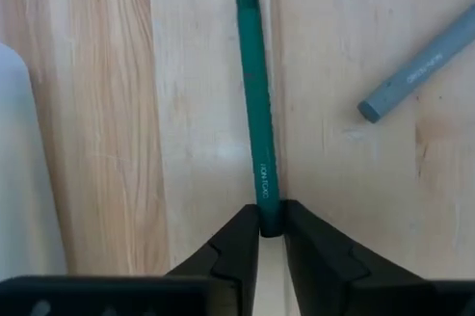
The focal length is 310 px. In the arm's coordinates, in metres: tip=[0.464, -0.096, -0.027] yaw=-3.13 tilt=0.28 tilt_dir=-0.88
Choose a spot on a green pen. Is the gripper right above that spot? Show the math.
Green pen: at (268, 186)
Spot straight below the gripper: (274, 219)
Gap right in the picture ≈ 0.001 m
Gap up in the picture ≈ 0.018 m
Picture right, in the arm's axes = (cos(yaw), sin(yaw)) = (cos(-3.13), sin(-3.13)) = (-1.000, -0.012)
Picture up, in the arm's axes = (-sin(yaw), cos(yaw)) = (0.012, -1.000)
Move = gap right × picture right + gap up × picture up = 0.001 × (-1.000, -0.012) + 0.018 × (0.012, -1.000) = (-0.001, -0.018) m
Target = tip + move = (0.464, -0.096) + (-0.001, -0.018) = (0.463, -0.114) m
Distance to move = √((-0.001)² + (-0.018)²) = 0.018 m
Lined up (within 0.02 m)? 0.018 < 0.02, so yes
